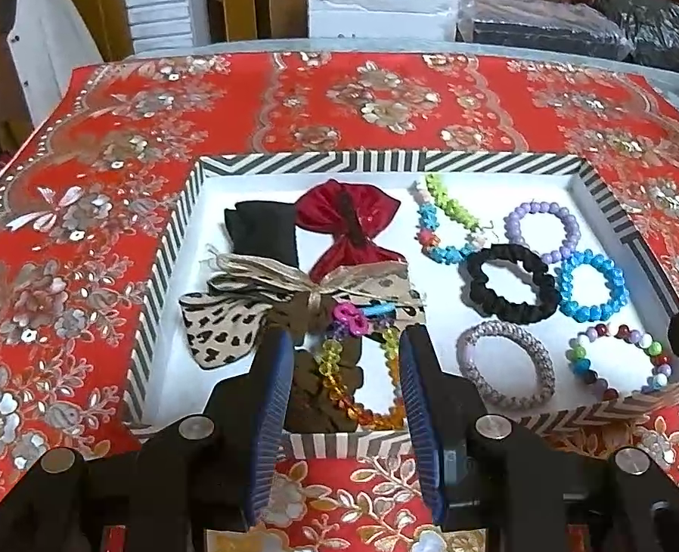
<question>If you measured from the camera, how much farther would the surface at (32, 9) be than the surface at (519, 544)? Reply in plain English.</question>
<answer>Depth difference is 743 mm.</answer>
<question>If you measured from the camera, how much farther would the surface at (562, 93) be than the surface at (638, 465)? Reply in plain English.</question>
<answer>Depth difference is 469 mm.</answer>
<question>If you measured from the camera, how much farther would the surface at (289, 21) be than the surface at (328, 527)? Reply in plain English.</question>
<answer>Depth difference is 784 mm.</answer>
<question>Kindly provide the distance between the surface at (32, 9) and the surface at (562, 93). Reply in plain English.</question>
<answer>1140 mm</answer>
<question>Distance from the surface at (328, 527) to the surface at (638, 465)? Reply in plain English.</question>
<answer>I'd say 179 mm.</answer>
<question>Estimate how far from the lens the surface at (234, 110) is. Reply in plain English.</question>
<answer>The depth is 484 mm.</answer>
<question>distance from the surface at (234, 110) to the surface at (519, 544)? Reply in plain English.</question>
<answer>~504 mm</answer>
